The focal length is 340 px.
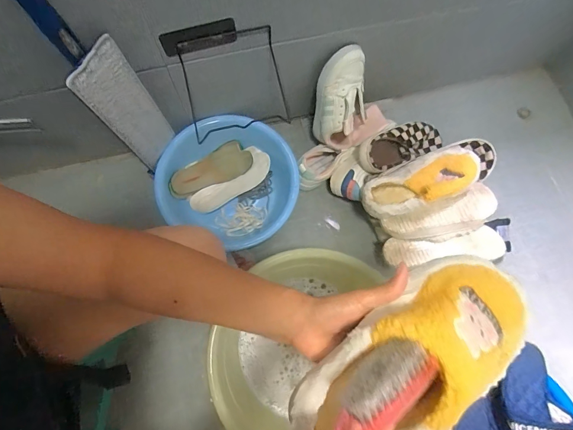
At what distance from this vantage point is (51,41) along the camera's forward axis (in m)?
0.48

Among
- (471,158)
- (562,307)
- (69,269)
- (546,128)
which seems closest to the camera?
(69,269)

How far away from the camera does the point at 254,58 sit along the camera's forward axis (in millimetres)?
684

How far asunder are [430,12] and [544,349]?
2.553 feet

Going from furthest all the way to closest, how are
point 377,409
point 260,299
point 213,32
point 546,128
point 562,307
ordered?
point 546,128, point 562,307, point 213,32, point 260,299, point 377,409

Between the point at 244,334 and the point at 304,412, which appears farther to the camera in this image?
the point at 244,334

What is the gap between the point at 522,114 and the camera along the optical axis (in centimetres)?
93.5

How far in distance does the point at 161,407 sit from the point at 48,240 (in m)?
0.62

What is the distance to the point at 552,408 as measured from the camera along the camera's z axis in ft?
2.26

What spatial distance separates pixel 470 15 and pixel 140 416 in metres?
1.12

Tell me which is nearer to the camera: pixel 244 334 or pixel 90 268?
pixel 90 268

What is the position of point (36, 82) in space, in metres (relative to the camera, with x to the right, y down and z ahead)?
(-0.446, -0.237, 0.566)

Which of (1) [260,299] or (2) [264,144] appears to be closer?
(1) [260,299]

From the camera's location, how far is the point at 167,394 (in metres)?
0.73

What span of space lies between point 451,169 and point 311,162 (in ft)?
1.05

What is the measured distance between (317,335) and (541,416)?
63.0cm

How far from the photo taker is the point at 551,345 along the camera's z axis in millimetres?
806

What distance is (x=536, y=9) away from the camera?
772 millimetres

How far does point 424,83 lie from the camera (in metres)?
0.90

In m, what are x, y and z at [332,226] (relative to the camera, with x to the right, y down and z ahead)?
(0.115, 0.030, 0.883)

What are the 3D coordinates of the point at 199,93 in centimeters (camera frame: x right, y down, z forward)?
(-19.9, -27.4, 74.9)

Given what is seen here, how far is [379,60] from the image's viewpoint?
80.1cm

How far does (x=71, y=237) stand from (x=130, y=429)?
2.046 ft
